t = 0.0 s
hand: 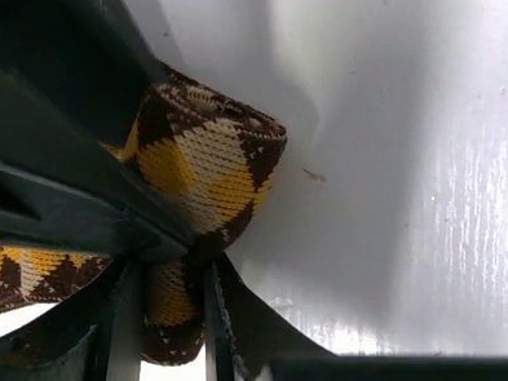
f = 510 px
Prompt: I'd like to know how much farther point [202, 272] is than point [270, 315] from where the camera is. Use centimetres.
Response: Close to 3.8 centimeters.

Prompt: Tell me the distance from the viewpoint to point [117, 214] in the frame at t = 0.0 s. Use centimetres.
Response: Somewhere near 10.2 centimeters.

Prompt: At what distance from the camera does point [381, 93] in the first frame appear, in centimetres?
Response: That's 13.5 centimeters.

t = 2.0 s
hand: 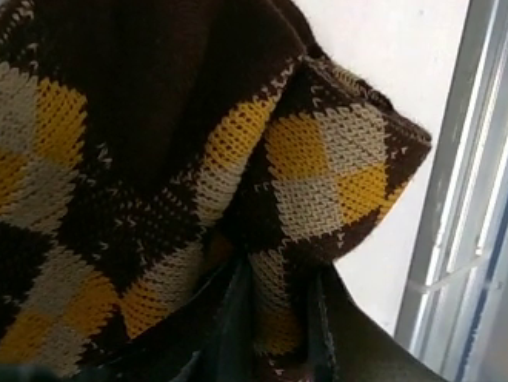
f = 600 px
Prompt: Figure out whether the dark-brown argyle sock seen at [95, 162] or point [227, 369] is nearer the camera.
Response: I'd say point [227, 369].

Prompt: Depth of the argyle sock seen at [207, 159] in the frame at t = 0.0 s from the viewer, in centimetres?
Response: Its depth is about 12.4 centimeters.

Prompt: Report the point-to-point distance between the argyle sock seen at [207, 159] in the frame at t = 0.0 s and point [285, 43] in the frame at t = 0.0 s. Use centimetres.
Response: I'd say 4.2 centimeters.

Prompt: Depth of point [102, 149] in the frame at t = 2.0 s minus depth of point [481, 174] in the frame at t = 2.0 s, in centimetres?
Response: Estimated -15.1 centimeters.

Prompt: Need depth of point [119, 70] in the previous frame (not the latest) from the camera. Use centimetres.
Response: It's roughly 12.5 centimeters from the lens.

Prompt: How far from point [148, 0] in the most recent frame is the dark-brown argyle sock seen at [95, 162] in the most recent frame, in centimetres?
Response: 3.1 centimeters

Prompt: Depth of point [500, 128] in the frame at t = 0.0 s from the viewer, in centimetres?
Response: 12.6 centimeters, roughly.

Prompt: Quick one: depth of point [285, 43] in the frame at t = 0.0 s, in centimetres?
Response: I'd say 14.1 centimeters.

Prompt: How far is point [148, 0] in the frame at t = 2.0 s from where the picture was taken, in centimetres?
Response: Estimated at 11.0 centimeters.

